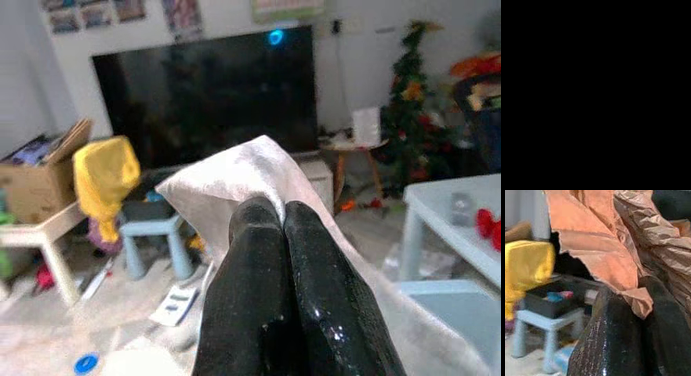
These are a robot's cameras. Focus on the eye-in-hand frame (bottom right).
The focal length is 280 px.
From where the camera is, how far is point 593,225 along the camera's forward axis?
0.087 m

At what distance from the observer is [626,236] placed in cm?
9.6

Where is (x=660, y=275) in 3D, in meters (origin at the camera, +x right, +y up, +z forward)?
(0.025, 0.003, 0.116)

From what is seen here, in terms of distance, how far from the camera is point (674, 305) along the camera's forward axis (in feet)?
0.225

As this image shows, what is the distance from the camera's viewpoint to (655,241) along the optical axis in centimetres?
11.5

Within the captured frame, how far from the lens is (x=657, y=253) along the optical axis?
11.5cm

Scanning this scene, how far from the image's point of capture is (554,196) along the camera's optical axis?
0.298ft

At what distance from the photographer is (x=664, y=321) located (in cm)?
6.5

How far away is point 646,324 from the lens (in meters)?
0.067

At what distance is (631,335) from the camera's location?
64 mm
